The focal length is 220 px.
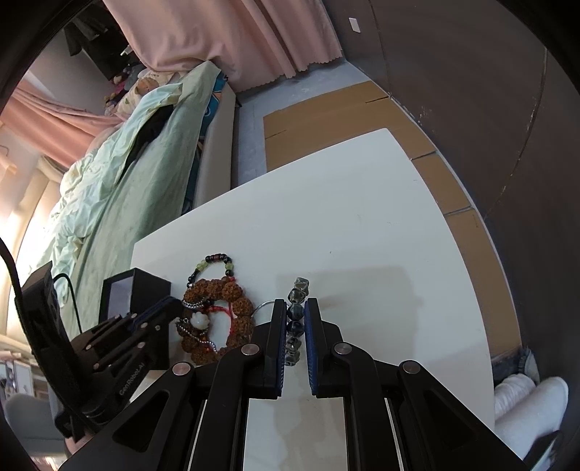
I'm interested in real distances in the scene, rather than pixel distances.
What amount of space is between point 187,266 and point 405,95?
968 millimetres

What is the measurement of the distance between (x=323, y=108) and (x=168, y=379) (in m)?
1.18

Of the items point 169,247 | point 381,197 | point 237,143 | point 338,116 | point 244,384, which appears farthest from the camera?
point 237,143

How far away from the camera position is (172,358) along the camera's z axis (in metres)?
0.21

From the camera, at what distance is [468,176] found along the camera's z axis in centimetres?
49.9

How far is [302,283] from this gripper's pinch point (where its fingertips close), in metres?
0.02

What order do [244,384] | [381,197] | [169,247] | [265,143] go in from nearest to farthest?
1. [244,384]
2. [381,197]
3. [169,247]
4. [265,143]

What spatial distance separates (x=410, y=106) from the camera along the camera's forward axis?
2.220 ft

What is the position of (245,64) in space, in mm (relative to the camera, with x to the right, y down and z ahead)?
(-300, -1169, 1030)

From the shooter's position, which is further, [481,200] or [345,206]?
[481,200]

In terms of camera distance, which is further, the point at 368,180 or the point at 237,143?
the point at 237,143

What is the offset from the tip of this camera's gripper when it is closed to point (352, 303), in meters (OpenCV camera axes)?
(0.044, 0.005, 0.033)

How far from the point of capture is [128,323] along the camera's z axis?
0.16 meters

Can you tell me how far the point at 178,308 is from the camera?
0.19 meters

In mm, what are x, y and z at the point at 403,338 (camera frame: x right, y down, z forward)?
(78, 63, 136)

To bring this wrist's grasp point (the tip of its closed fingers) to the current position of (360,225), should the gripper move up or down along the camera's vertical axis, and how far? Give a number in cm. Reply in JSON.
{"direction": "up", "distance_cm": 5.6}

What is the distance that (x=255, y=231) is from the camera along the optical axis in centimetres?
22.7

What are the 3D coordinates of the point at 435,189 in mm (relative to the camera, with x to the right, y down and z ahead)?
(449, -190, 588)

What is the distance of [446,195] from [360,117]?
52.0cm

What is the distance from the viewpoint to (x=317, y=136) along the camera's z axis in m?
0.88

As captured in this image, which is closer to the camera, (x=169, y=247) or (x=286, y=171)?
(x=286, y=171)

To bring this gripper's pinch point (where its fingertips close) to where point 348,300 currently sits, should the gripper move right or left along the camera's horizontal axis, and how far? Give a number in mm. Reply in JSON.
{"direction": "right", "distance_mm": 41}

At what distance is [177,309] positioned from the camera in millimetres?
191

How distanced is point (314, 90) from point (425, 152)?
31.20 inches

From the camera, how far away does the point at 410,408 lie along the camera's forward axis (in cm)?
4.7

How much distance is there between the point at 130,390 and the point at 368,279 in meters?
0.19

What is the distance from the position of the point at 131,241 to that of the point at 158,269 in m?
0.16
